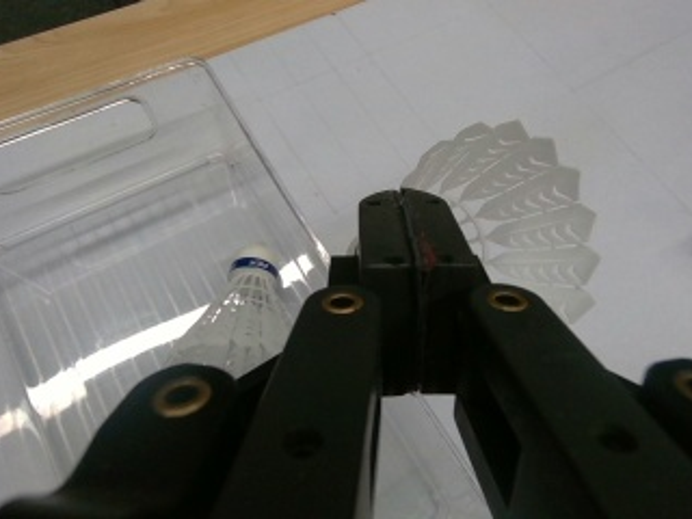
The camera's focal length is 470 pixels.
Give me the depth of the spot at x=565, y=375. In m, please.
0.060m.
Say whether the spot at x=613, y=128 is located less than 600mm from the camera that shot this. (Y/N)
Y.
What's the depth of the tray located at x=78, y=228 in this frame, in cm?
28.3cm.
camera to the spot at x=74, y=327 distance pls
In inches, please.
10.2in.
